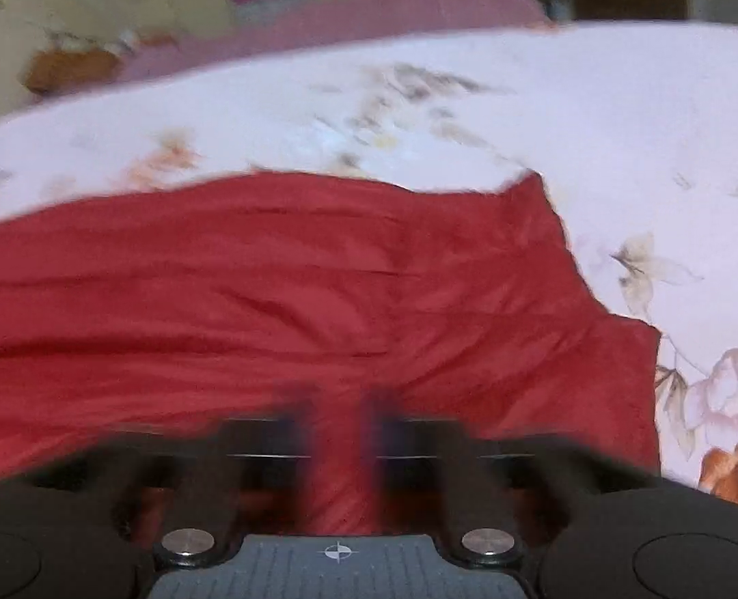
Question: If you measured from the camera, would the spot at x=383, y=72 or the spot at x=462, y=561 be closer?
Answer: spot at x=462, y=561

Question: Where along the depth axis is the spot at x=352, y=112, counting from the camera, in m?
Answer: 0.454

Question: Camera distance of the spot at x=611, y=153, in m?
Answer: 0.353

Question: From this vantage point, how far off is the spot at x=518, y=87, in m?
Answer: 0.455

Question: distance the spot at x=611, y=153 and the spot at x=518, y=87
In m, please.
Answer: 0.144

